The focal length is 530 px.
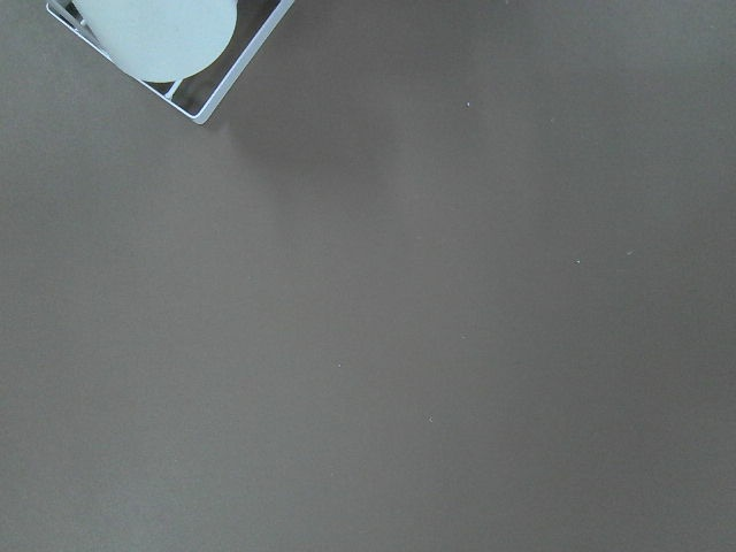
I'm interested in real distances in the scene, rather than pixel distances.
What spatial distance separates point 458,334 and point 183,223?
206 millimetres

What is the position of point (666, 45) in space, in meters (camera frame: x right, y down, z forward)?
(0.208, -0.163, 0.372)

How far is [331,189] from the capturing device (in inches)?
14.65

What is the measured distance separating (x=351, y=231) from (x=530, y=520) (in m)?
0.236

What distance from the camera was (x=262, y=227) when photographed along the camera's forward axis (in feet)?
1.221

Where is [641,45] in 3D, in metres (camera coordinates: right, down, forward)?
(0.190, -0.163, 0.372)

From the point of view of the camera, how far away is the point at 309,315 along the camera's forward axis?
1.220 feet

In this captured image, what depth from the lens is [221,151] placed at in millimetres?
372

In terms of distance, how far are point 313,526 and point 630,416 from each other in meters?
0.233

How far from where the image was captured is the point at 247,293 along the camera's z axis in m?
0.372

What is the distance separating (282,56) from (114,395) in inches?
10.35

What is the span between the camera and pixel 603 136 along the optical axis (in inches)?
14.63

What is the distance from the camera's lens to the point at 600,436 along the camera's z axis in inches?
14.61

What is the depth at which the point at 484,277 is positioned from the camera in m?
0.372

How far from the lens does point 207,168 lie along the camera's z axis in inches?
14.66

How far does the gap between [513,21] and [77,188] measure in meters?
0.325

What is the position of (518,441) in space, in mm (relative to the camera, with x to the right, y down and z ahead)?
(104, 112, 371)

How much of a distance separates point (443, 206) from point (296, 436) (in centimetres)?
19.0
